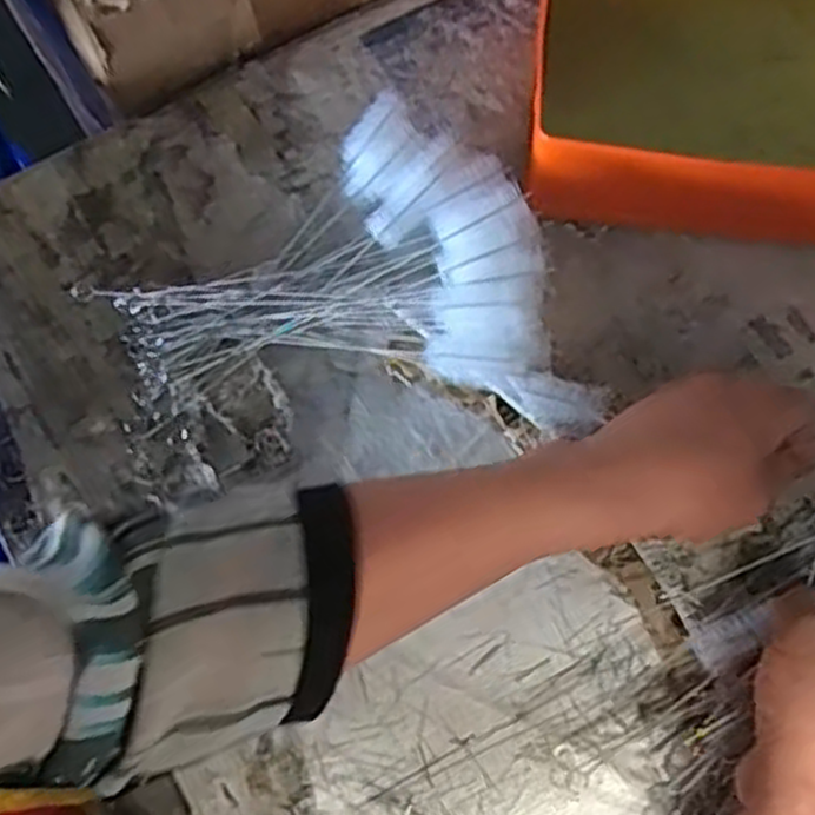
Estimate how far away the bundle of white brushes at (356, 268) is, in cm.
45.8
